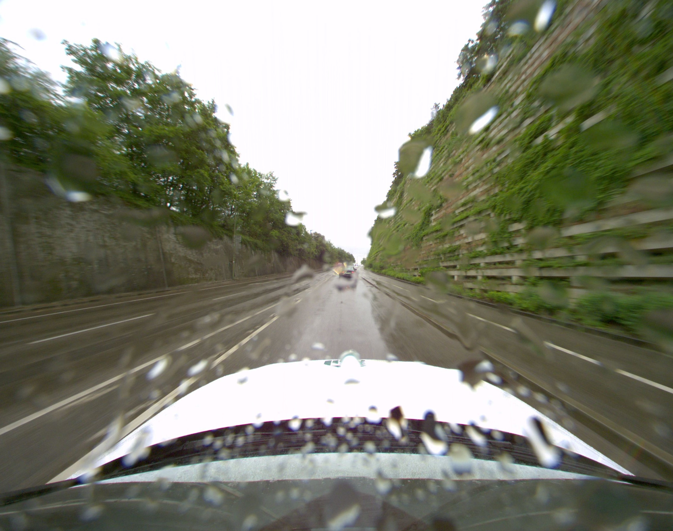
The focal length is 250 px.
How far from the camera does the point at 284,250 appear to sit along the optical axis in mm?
36703

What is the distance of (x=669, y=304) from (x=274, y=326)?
745cm

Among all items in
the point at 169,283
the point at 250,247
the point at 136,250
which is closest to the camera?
the point at 136,250

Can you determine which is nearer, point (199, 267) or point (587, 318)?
point (587, 318)

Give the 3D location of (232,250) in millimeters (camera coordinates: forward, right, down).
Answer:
(22230, -9588, -1175)

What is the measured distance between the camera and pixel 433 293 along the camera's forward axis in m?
12.3

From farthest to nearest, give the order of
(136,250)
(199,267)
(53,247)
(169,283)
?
(199,267)
(169,283)
(136,250)
(53,247)

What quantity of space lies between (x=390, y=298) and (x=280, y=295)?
535 centimetres

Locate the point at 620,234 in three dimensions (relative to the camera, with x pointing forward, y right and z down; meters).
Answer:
(5.93, 6.57, -0.68)

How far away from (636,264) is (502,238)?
16.6 feet

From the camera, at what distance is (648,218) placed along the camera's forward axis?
5.50 m

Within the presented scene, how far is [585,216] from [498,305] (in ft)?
10.9

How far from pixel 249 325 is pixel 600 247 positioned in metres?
9.10

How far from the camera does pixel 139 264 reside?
42.0ft

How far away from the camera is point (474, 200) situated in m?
14.5

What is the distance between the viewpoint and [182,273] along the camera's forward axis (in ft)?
51.3

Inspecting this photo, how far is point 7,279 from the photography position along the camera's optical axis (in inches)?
314

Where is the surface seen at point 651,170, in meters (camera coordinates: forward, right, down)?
(5.74, 7.07, -2.09)

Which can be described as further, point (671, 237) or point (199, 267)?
point (199, 267)

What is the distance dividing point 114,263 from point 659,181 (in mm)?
18395

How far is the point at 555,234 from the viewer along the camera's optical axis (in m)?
7.87

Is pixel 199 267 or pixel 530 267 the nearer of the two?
pixel 530 267

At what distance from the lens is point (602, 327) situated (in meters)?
5.06
